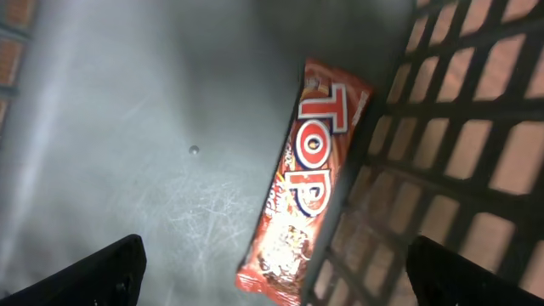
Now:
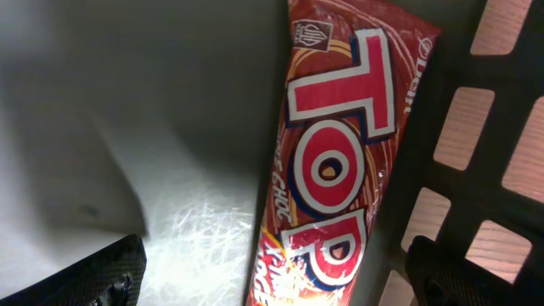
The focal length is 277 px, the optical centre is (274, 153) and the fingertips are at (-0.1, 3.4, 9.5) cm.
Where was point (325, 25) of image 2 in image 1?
[318, 80]
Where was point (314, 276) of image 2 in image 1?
[299, 204]
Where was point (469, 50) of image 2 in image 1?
[389, 101]
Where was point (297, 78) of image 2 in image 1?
[303, 99]
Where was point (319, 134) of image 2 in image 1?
[309, 125]
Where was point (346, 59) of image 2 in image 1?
[325, 94]
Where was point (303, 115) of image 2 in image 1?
[304, 116]
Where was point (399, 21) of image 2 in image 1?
[352, 83]
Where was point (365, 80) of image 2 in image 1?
[334, 105]
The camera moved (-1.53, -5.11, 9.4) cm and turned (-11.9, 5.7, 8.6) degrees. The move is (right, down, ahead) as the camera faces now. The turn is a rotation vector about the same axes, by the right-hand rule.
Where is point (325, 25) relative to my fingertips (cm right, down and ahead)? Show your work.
Match in image 1: (318, 80)
Lens distortion: small
Corrected for the turn = (318, 80) rotated by (11.9, -5.7, -8.6) degrees = (276, 11)
Parallax in x = 276 - 325 = -49 px
Pixels from centre = 276 - 274 = 2 px
Depth = (focal length · move right - pixels from centre · move ahead) / parallax = (277 · (-1.53) - 2 · 9.4) / (-49) = (-423.81 - 18.8) / (-49) = -442.61 / (-49) = 9.0 cm
Right of the camera = (x - centre x) · depth / focal length = (325 - 274) · 9.0 / 277 = 1.7 cm
Down from the camera = (y - centre y) · depth / focal length = (25 - 153) · 9.0 / 277 = -4.2 cm
From the fingertips = (right, down, depth) - fingertips = (1.7, -4.2, 9.0) - (-0.1, 3.4, 9.5) = (1.8, -7.6, -0.5) cm
Between the fingers? no
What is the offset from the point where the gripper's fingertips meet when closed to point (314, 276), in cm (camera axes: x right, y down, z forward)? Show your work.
Match in image 1: (299, 204)
Lens distortion: small
Corrected for the turn = (299, 204) rotated by (11.9, -5.7, -8.6) degrees = (274, 144)
Parallax in y = 144 - 276 = -132 px
Pixels from centre = 144 - 153 = -9 px
Depth = (focal length · move down - pixels from centre · move ahead) / parallax = (277 · (-5.11) - (-9) · 9.4) / (-132) = (-1415.47 - (-84.6)) / (-132) = -1330.87 / (-132) = 10.1 cm
Right of the camera = (x - centre x) · depth / focal length = (314 - 274) · 10.1 / 277 = 1.5 cm
Down from the camera = (y - centre y) · depth / focal length = (276 - 153) · 10.1 / 277 = 4.5 cm
From the fingertips = (right, down, depth) - fingertips = (1.5, 4.5, 10.1) - (-0.1, 3.4, 9.5) = (1.6, 1.1, 0.6) cm
Between the fingers? maybe
